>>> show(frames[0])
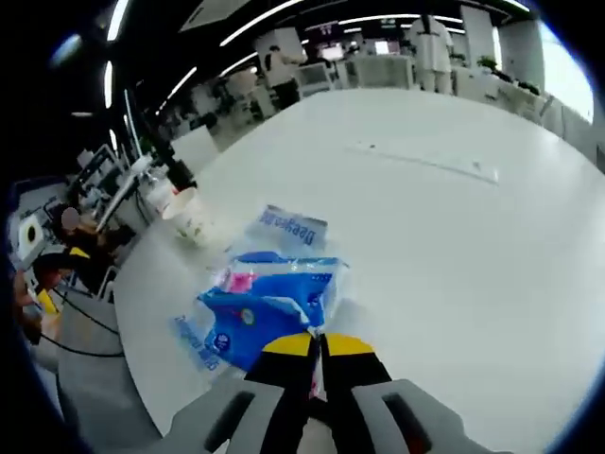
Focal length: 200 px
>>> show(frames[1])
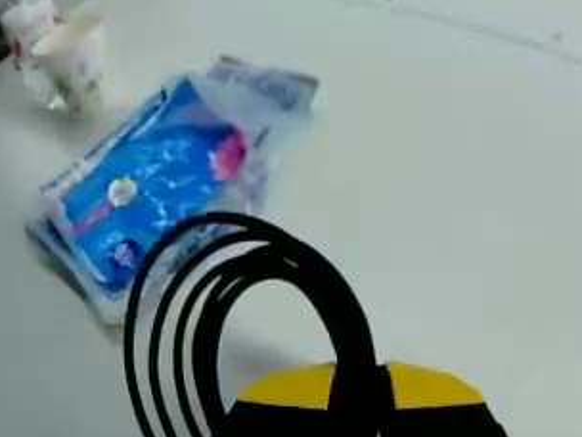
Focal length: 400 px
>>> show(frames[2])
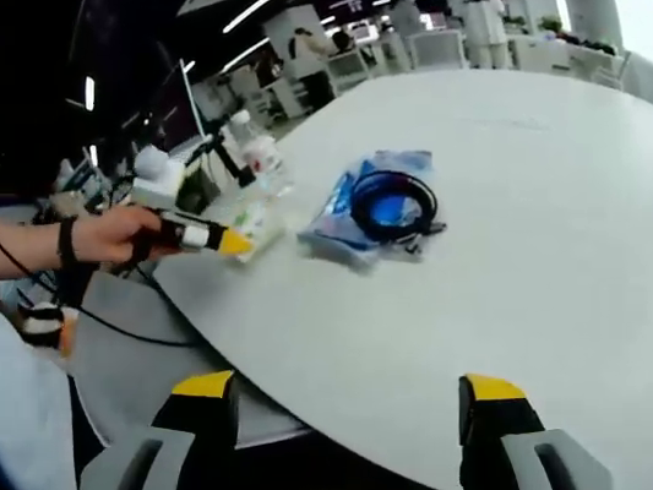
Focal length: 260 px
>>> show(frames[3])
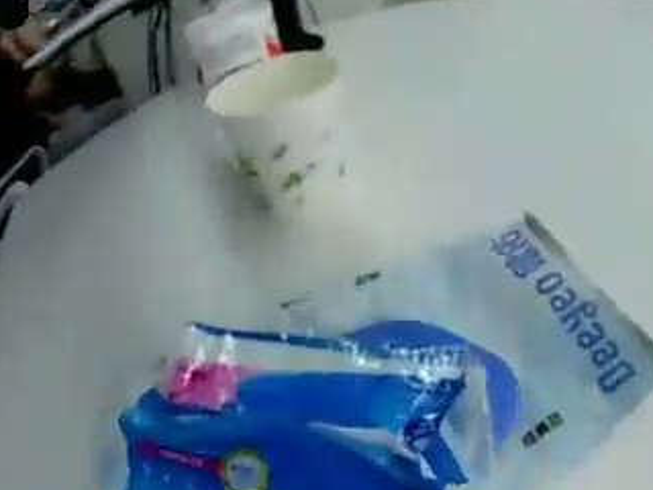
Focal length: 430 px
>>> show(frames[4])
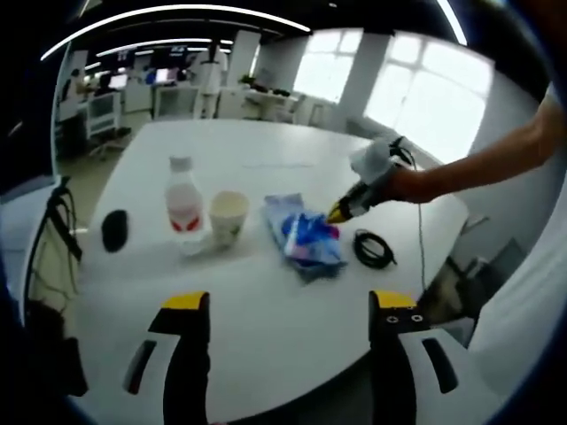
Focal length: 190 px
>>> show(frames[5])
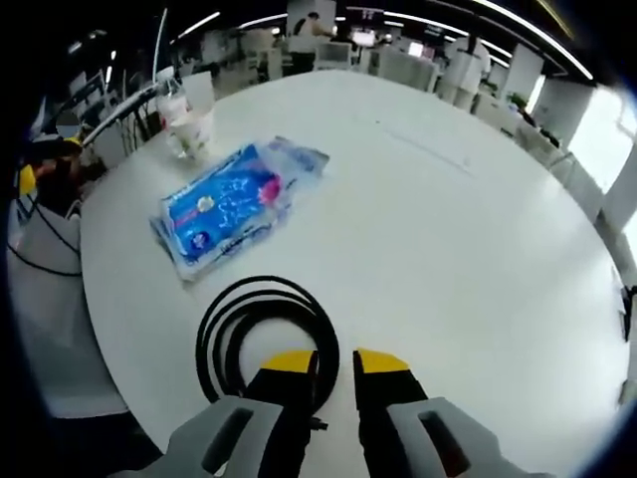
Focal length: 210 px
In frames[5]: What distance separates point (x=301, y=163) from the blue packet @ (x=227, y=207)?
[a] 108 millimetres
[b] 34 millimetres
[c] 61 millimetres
a
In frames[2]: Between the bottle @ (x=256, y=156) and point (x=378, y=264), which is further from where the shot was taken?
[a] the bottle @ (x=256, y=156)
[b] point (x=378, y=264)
a
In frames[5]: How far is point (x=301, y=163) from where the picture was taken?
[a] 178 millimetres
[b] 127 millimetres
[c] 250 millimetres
c
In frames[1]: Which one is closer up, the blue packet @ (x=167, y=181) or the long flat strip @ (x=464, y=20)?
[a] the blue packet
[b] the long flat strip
a
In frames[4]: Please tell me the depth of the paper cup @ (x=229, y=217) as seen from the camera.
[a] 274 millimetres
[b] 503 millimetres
a
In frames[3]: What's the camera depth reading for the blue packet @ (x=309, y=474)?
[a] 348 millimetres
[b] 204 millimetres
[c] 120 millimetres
c
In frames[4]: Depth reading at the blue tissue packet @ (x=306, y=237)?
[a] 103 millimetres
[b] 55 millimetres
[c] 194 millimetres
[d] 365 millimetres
d
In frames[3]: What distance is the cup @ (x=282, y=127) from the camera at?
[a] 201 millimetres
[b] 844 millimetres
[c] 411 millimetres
a
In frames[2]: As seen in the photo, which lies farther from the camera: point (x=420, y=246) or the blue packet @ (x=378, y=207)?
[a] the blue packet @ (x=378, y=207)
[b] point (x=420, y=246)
a
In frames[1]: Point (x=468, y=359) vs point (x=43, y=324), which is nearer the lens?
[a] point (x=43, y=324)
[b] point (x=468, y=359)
b
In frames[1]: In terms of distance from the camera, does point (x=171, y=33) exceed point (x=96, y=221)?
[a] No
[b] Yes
b
